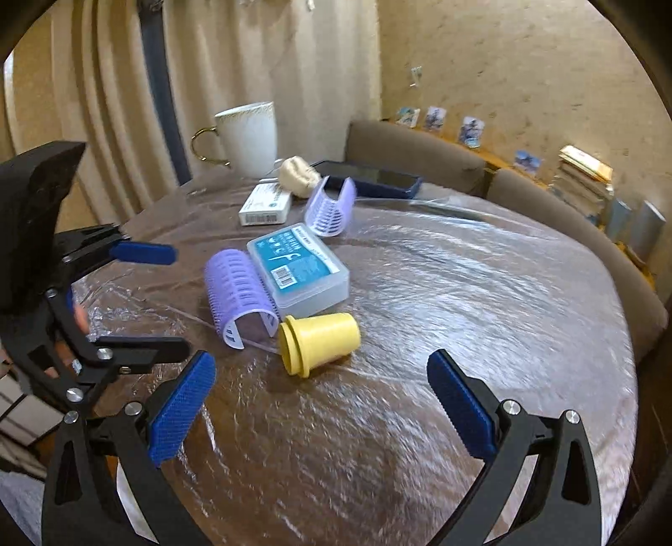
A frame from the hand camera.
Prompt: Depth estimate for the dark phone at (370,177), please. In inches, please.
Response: 12.0 in

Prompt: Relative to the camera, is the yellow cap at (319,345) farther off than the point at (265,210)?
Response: Nope

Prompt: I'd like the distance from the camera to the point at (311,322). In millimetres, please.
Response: 142 mm

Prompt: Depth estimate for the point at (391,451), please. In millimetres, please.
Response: 112 mm

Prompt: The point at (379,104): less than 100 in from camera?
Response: Yep

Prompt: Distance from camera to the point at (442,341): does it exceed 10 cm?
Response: Yep

